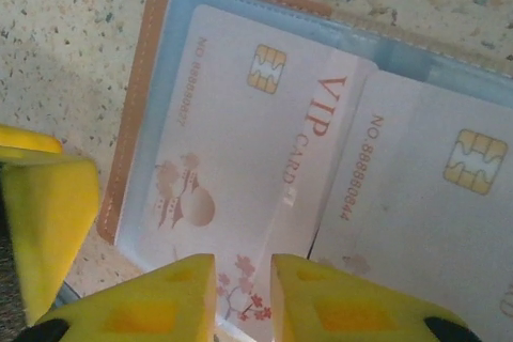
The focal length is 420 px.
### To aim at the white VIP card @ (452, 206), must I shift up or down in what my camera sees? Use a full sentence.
To face the white VIP card @ (452, 206) head-on, the arm should shift in its camera frame up.

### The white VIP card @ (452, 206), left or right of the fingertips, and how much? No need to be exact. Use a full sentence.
Seen from the wrist camera, the white VIP card @ (452, 206) is offset from the fingertips by 5cm to the right.

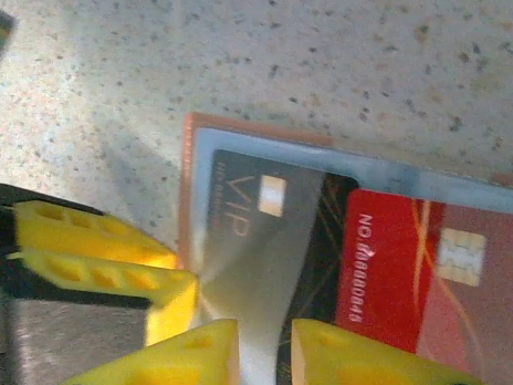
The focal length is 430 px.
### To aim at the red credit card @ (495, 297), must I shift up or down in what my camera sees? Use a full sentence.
To face the red credit card @ (495, 297) head-on, the arm should shift in its camera frame up.

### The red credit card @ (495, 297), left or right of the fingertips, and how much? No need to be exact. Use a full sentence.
Seen from the wrist camera, the red credit card @ (495, 297) is offset from the fingertips by 5cm to the right.

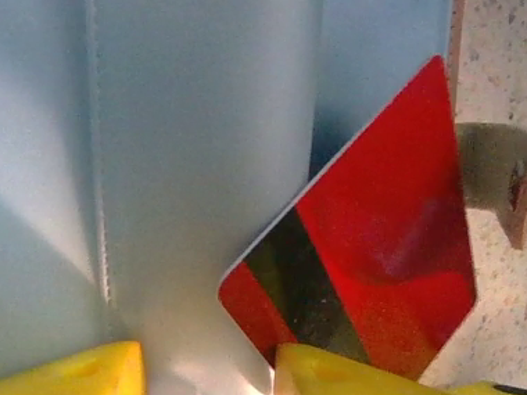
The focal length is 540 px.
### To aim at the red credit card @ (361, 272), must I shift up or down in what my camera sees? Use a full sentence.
To face the red credit card @ (361, 272) head-on, the arm should shift in its camera frame up.

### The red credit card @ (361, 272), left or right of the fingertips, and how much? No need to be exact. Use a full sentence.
Seen from the wrist camera, the red credit card @ (361, 272) is offset from the fingertips by 3cm to the right.

